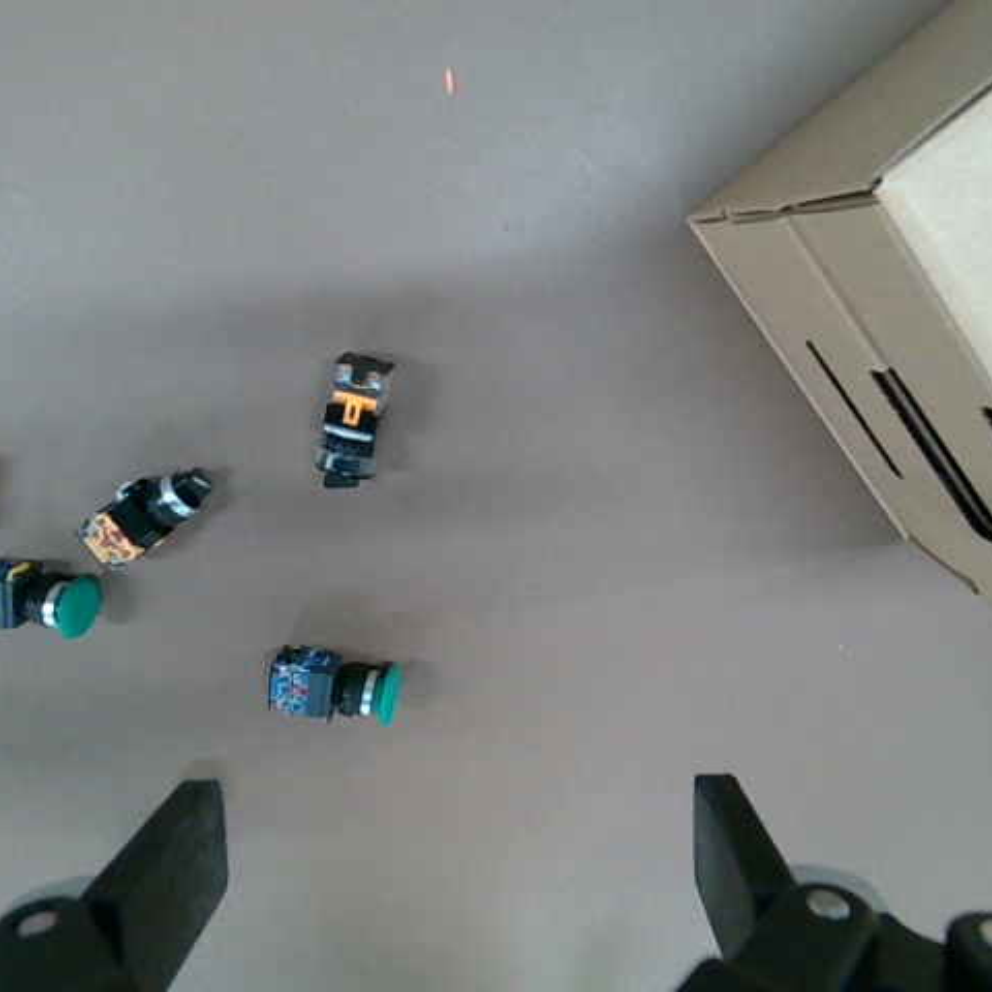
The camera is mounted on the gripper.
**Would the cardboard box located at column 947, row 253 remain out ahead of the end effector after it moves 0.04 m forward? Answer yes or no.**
Yes

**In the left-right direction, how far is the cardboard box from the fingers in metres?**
right: 0.125

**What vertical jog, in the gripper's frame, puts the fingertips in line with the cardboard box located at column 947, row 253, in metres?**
up: 0.118

